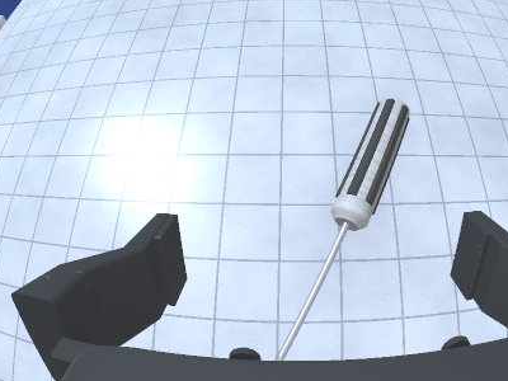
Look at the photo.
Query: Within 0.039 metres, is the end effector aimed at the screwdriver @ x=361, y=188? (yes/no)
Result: yes
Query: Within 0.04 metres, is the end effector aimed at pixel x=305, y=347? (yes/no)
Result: no
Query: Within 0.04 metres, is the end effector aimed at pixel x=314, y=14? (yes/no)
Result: no
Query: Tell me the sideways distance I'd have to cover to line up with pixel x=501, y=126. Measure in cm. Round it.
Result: 12 centimetres right
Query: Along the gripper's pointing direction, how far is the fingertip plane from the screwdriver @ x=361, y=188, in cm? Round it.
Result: ~4 centimetres
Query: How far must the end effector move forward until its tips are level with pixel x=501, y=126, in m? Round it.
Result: ~0.09 metres
